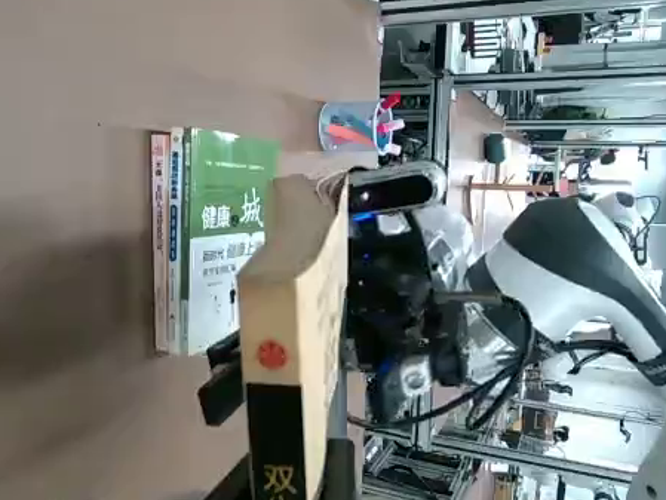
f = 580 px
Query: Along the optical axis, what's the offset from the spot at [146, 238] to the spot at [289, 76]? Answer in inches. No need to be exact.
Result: 10 inches farther.
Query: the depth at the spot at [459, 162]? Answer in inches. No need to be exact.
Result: I'd say 78 inches.
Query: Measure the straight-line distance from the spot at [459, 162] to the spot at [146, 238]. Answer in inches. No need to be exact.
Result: Straight line: 61 inches.
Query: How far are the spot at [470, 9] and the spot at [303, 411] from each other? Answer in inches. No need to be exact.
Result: Around 44 inches, point to point.
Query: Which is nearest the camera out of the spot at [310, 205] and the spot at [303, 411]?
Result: The closer one is the spot at [303, 411].
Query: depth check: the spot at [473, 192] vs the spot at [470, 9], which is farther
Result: The spot at [473, 192] is farther.
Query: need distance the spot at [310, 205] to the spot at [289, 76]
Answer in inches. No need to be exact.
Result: Just about 30 inches.
